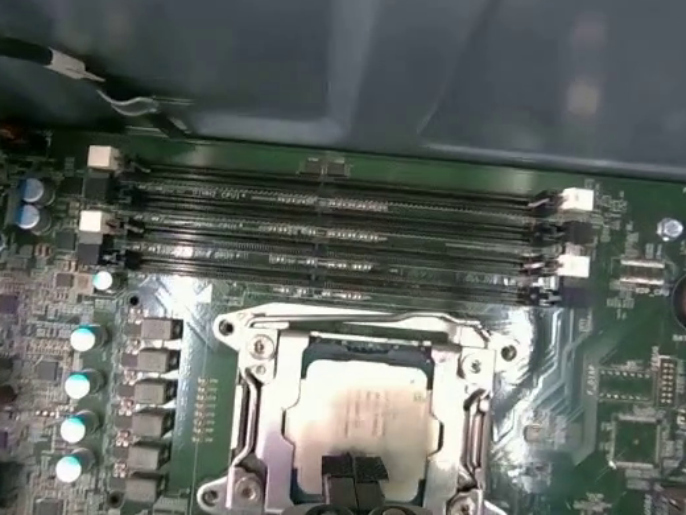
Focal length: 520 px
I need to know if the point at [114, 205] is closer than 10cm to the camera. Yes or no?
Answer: no
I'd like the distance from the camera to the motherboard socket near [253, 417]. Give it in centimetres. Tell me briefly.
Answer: The motherboard socket near [253, 417] is at a depth of 16.8cm.
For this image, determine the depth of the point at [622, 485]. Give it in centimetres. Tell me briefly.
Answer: The estimated depth of the point at [622, 485] from the camera is 17.6cm.
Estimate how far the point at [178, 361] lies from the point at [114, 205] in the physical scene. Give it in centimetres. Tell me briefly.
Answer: The segment joining the point at [114, 205] and the point at [178, 361] has a length of 5.5cm.
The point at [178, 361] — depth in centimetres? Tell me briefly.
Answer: The distance from the camera to the point at [178, 361] is 17.3cm.
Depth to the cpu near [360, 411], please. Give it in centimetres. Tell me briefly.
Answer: The camera sees the cpu near [360, 411] at a depth of 16.6cm.
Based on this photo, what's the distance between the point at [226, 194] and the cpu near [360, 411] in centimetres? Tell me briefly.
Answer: The estimated distance from the cpu near [360, 411] to the point at [226, 194] is 8.5cm.
